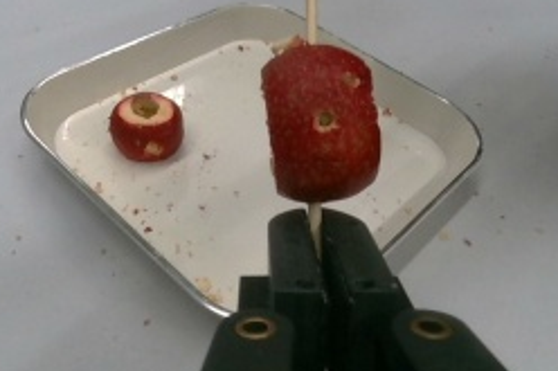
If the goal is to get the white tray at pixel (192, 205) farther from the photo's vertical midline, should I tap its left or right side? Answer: right
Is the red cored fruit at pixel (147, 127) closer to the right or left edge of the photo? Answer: left
